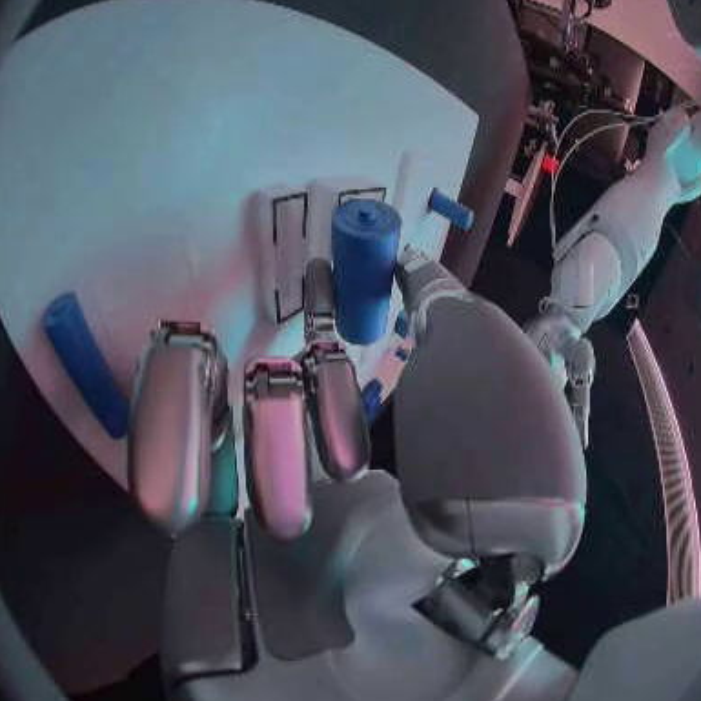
| the small outlined bracket located at (288, 248) camera depth | 4.4 in |
| farther from viewpoint point (370, 168) vs point (252, 164) | point (370, 168) |
| the small outlined bracket located at (288, 248) to point (201, 239) straight line | 1.6 in |
| point (201, 239) camera depth | 3.4 in |
| distance camera to point (570, 243) | 9.8 in |
